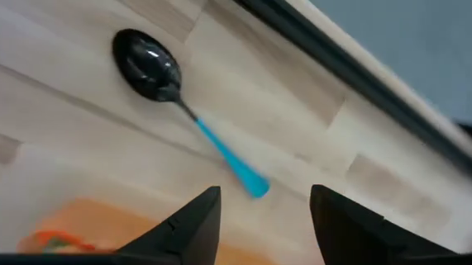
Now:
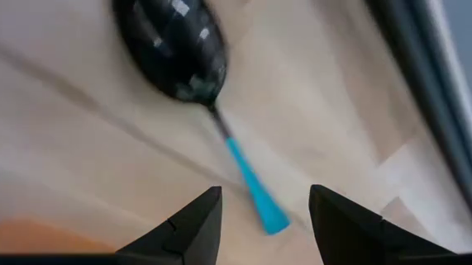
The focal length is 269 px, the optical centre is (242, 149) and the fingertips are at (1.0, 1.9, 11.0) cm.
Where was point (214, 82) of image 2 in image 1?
[174, 85]
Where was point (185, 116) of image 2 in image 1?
[164, 112]
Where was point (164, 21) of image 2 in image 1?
[143, 61]
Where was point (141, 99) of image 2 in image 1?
[136, 106]
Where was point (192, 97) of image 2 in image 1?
[166, 99]
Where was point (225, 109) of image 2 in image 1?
[188, 101]
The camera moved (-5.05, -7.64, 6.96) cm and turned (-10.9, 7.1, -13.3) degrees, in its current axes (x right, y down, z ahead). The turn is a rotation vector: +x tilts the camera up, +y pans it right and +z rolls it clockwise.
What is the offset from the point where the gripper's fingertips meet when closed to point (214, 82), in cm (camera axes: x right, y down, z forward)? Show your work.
Match in image 1: (174, 85)
Lens distortion: small
Without the rotation = (174, 85) rotated by (10.9, -7.1, 13.3) degrees = (156, 4)
Parallax in y = 4 - 82 = -78 px
Pixels from centre = 4 - 149 = -145 px
Depth = (focal length * move down - pixels from centre * move ahead) / parallax = (269 * (-7.64) - (-145) * 6.96) / (-78) = (-2055.16 - (-1009.2)) / (-78) = -1045.96 / (-78) = 13.4 cm
Right of the camera = (x - centre x) * depth / focal length = (214 - 242) * 13.4 / 269 = -1.4 cm
Down from the camera = (y - centre y) * depth / focal length = (82 - 149) * 13.4 / 269 = -3.3 cm
From the fingertips = (right, down, depth) - fingertips = (-1.4, -3.3, 13.4) - (1.0, 1.9, 11.0) = (-2.4, -5.2, 2.4) cm
Between the fingers? no
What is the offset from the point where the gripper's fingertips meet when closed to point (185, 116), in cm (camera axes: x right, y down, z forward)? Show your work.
Match in image 1: (164, 112)
Lens distortion: small
Without the rotation = (164, 112) rotated by (10.9, -7.1, 13.3) degrees = (139, 32)
Parallax in y = 32 - 116 = -84 px
Pixels from centre = 32 - 149 = -117 px
Depth = (focal length * move down - pixels from centre * move ahead) / parallax = (269 * (-7.64) - (-117) * 6.96) / (-84) = (-2055.16 - (-814.32)) / (-84) = -1240.84 / (-84) = 14.8 cm
Right of the camera = (x - centre x) * depth / focal length = (185 - 242) * 14.8 / 269 = -3.1 cm
Down from the camera = (y - centre y) * depth / focal length = (116 - 149) * 14.8 / 269 = -1.8 cm
From the fingertips = (right, down, depth) - fingertips = (-3.1, -1.8, 14.8) - (1.0, 1.9, 11.0) = (-4.1, -3.7, 3.8) cm
Between the fingers? no
